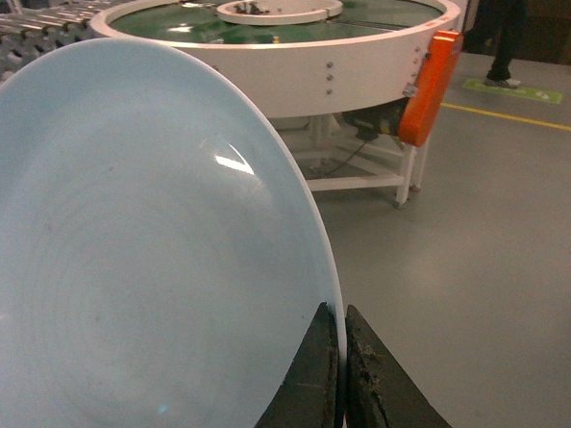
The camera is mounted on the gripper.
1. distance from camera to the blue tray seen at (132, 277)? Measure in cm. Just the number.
13.5
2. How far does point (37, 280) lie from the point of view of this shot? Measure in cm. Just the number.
14.9
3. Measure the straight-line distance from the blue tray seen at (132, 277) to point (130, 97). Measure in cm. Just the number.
6.3
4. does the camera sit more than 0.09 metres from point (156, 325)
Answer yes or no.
yes
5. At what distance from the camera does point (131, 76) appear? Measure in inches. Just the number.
5.3
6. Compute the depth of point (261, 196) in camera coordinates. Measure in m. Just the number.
0.113
